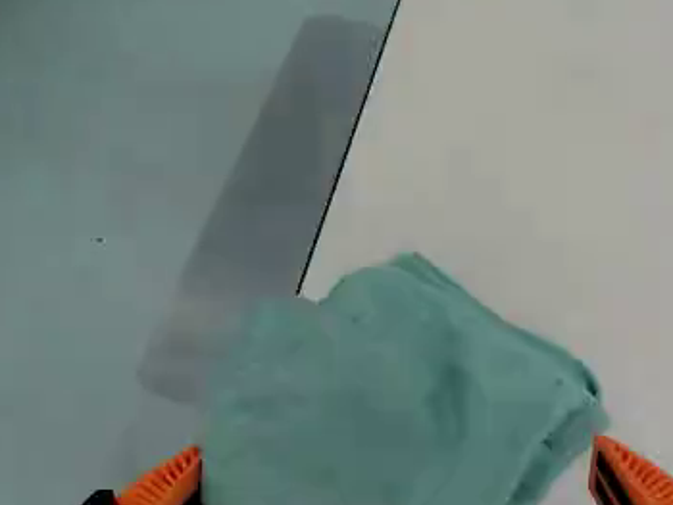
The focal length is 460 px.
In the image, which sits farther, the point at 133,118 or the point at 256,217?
the point at 133,118

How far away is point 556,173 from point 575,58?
97 mm

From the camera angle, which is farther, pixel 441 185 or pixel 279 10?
pixel 279 10

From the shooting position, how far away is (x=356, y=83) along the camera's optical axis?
1389 mm

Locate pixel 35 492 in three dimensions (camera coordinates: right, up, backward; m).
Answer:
(-0.695, -0.556, -1.067)

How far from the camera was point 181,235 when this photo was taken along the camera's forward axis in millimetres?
1289

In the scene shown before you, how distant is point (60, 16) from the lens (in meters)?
1.72

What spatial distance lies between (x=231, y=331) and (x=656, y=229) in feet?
3.30

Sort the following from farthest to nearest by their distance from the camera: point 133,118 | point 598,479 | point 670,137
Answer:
1. point 133,118
2. point 670,137
3. point 598,479

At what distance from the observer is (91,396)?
114.3 centimetres

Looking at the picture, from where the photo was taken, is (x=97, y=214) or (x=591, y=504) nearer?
(x=591, y=504)

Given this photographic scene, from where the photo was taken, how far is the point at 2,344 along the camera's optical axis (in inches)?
49.20

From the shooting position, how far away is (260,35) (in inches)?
60.08

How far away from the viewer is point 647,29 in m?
0.34

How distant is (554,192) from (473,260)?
0.238 ft

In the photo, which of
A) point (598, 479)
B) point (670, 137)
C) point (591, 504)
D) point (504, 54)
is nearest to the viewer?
point (598, 479)

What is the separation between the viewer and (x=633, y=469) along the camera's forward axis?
0.413ft

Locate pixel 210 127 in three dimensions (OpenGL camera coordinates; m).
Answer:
(-0.335, 0.329, -1.417)

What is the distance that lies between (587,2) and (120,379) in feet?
3.83

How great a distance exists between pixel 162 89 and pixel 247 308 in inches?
28.90

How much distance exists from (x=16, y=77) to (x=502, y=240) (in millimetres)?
1782

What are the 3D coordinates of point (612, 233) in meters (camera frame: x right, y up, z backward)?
(0.174, 0.014, -0.278)

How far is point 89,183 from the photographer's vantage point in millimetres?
1416
